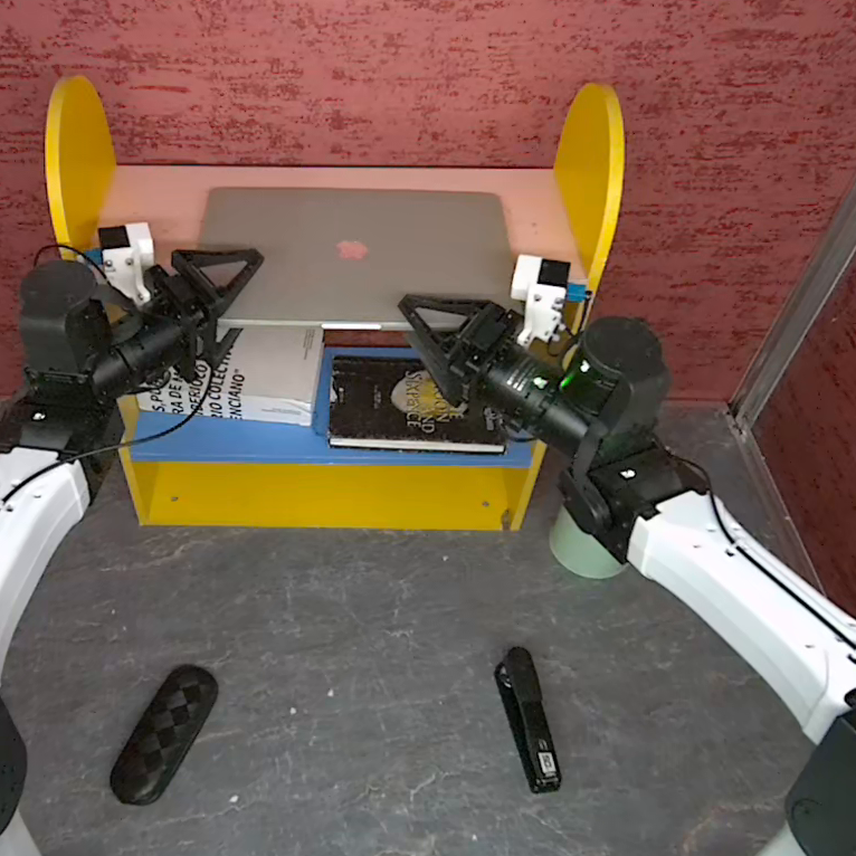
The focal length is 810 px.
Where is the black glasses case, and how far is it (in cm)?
(170, 726), 87.5 cm
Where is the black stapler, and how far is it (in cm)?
(517, 673), 90.1 cm
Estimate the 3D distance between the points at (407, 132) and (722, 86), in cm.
35.0
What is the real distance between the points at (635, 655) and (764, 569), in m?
0.475
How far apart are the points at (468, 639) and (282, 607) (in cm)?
23.3
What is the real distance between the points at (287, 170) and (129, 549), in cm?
51.7
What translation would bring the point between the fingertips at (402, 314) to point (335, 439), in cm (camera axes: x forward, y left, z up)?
25.9, 5.6, -9.9
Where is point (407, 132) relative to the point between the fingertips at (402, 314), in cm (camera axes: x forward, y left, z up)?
21.4, -2.6, 25.3
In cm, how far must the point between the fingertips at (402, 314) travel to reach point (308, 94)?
34.4
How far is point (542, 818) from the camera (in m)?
0.854
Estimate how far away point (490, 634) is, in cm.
99.3
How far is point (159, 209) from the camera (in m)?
0.845
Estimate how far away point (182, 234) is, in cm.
81.5
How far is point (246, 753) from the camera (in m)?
0.897
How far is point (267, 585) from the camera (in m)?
1.037
